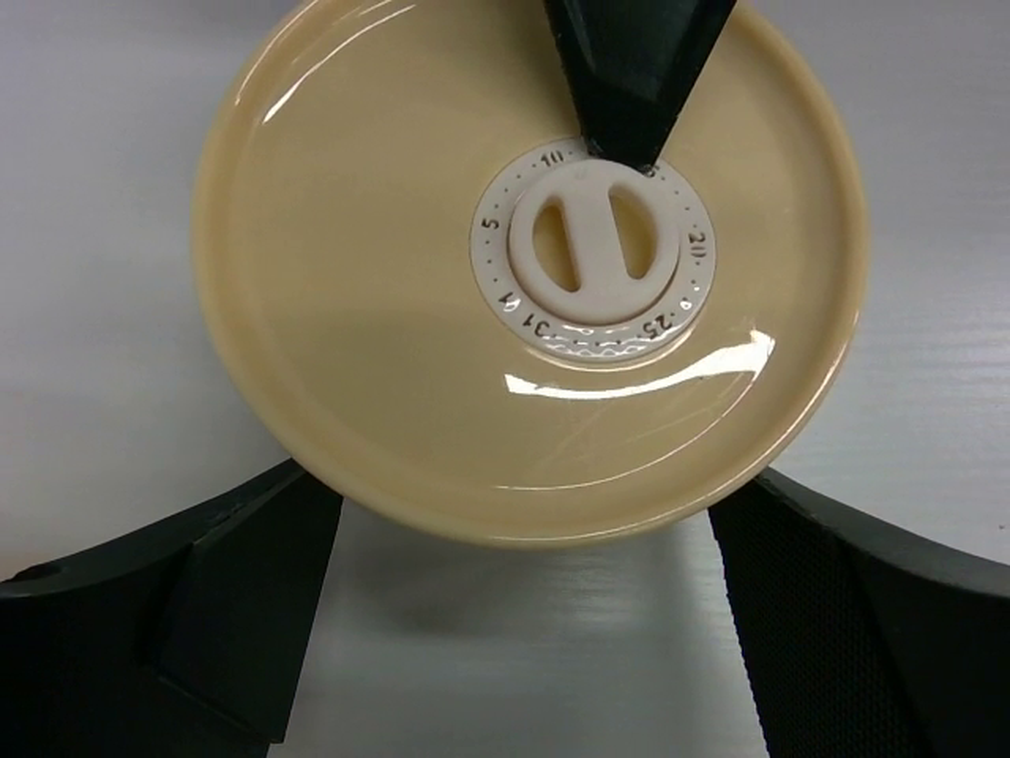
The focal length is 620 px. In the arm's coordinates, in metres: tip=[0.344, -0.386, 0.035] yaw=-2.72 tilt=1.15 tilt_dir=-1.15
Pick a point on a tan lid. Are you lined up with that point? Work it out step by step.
Tan lid: at (363, 135)
Spot straight below the gripper: (516, 459)
Error right in the picture: about -0.025 m
Error up in the picture: about 0.049 m
Picture right, in the arm's axes = (cos(yaw), sin(yaw)) = (cos(-2.72), sin(-2.72)) = (-0.912, -0.409)
Picture up, in the arm's axes = (-sin(yaw), cos(yaw)) = (0.409, -0.912)
Move = error right * picture right + error up * picture up = -0.025 * (-0.912, -0.409) + 0.049 * (0.409, -0.912) = (0.043, -0.034) m
New position = tip + move = (0.344, -0.386) + (0.043, -0.034) = (0.387, -0.420) m
Distance to move = sqrt(0.043^2 + (-0.034)^2) = 0.055 m
Lined up (within 0.02 m)? 0.055 >= 0.02, so no
